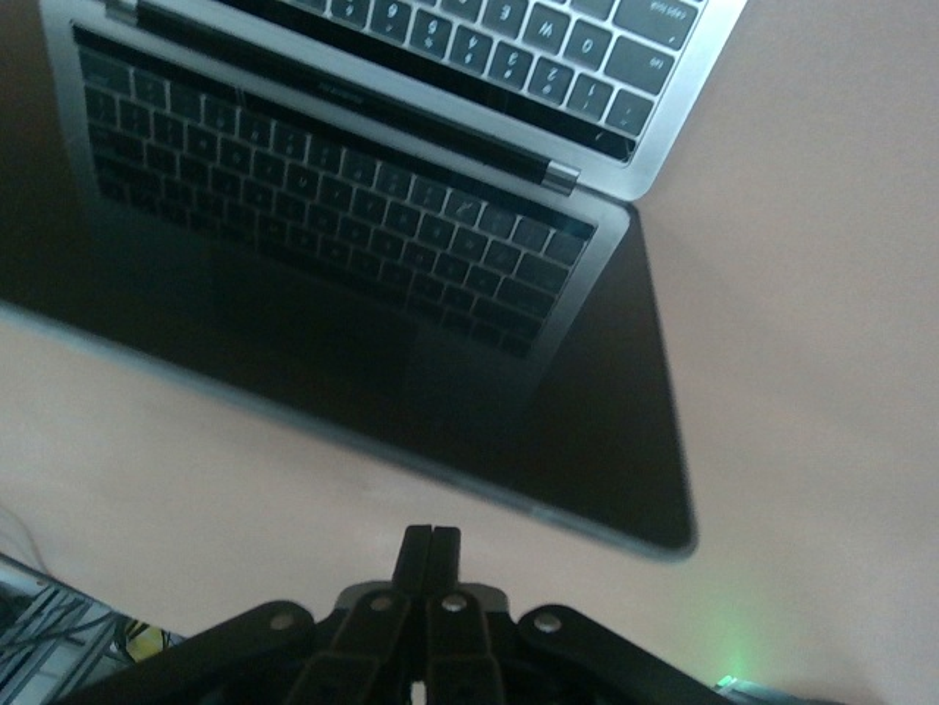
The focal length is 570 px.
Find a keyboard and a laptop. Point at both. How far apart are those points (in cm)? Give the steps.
Keyboard: at (197, 153), depth ≈ 20.5 cm
Laptop: at (373, 191), depth ≈ 22.1 cm
Gap in the image plane ≈ 6.2 cm
Depth gap = 22.1 - 20.5 = 1.6 cm
Straight-line distance = √(gap in the image plane² + depth gap²) = √(6.2² + 1.6²) = 6.4 cm
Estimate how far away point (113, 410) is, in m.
0.413
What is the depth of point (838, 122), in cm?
24.9
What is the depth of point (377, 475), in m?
0.406
